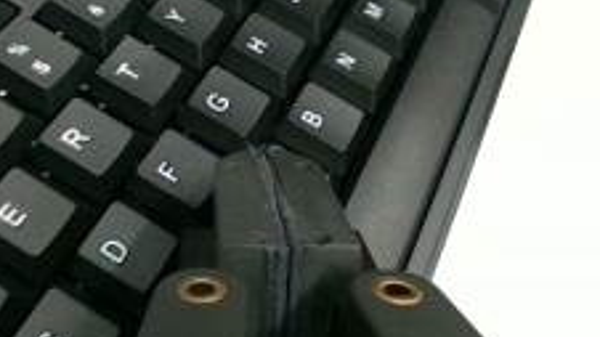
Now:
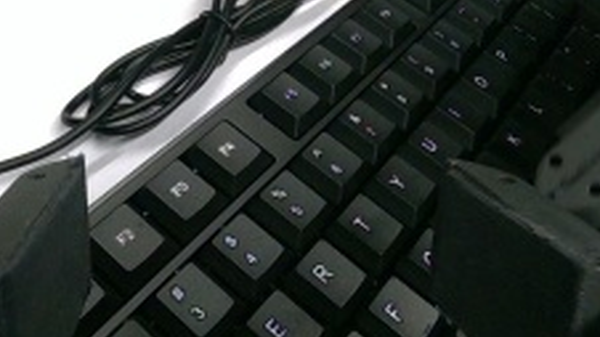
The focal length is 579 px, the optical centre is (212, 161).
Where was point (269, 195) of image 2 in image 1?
[4, 52]
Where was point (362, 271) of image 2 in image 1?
[129, 128]
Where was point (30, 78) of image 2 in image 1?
out of view
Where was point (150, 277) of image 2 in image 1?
out of view
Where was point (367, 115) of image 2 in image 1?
out of view
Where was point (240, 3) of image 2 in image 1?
out of view
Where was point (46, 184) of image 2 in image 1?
on the gripper
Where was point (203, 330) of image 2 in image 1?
out of view
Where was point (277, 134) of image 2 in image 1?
out of view
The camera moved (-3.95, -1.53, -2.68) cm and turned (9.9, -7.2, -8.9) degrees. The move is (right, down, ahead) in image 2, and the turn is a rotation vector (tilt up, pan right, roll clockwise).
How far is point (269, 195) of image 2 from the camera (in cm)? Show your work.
Same point in image 1: (4, 52)
Lens distortion: small
Corrected for the turn = (4, 52) rotated by (-9.9, 7.2, 8.9) degrees = (97, 131)
Shift in x = 97 − 269 = -172 px
Pixels from centre = 97 − 212 = -115 px
Depth = (focal length × move right − pixels from centre × move ahead) ÷ shift = (579 × (-3.95) − (-115) × (-2.68)) ÷ (-172) = (-2287.05 − 308.2) ÷ (-172) = -2595.25 ÷ (-172) = 15.1 cm
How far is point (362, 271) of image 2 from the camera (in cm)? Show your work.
Same point in image 1: (129, 128)
Lens distortion: small
Corrected for the turn = (129, 128) rotated by (-9.9, 7.2, 8.9) degrees = (200, 221)
Shift in x = 200 − 362 = -162 px
Pixels from centre = 200 − 212 = -12 px
Depth = (focal length × move right − pixels from centre × move ahead) ÷ shift = (579 × (-3.95) − (-12) × (-2.68)) ÷ (-162) = (-2287.05 − 32.16) ÷ (-162) = -2319.21 ÷ (-162) = 14.3 cm
